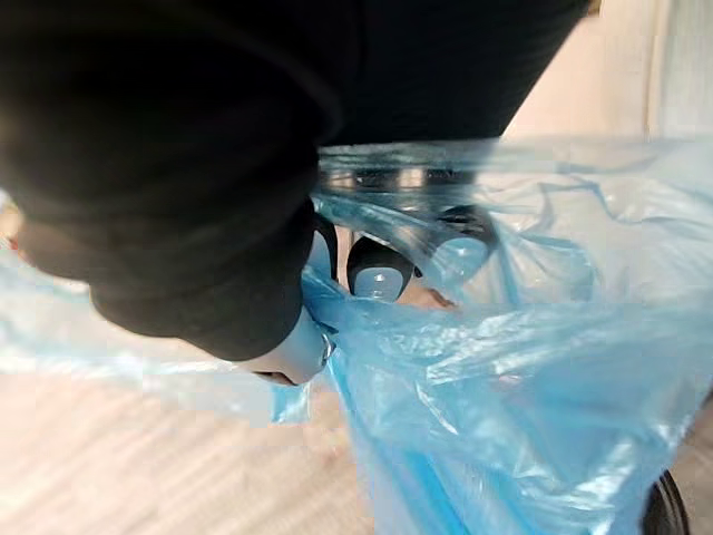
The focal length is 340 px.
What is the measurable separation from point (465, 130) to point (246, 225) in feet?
0.146

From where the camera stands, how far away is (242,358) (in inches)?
3.39

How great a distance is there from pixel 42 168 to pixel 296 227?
0.123ft

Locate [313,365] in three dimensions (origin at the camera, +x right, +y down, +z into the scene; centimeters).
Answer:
(-1.1, 2.7, 10.7)

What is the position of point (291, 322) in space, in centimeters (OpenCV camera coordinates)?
(-1.5, 1.1, 9.2)

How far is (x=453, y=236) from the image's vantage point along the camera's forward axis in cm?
10.7

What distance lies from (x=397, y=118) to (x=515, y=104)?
21 millimetres

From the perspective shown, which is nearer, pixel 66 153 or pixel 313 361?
pixel 66 153

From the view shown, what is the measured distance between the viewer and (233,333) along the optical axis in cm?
7.5

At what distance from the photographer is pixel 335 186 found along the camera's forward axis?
90 mm

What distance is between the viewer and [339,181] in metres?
0.089

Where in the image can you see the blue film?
[525, 378]

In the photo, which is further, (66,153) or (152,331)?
(152,331)

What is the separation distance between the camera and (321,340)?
10.7 centimetres

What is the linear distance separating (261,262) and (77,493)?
4.075 ft

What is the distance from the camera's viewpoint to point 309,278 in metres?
0.103

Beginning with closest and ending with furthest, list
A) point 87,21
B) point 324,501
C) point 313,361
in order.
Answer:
point 87,21 → point 313,361 → point 324,501

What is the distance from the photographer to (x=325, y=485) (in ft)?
1.883
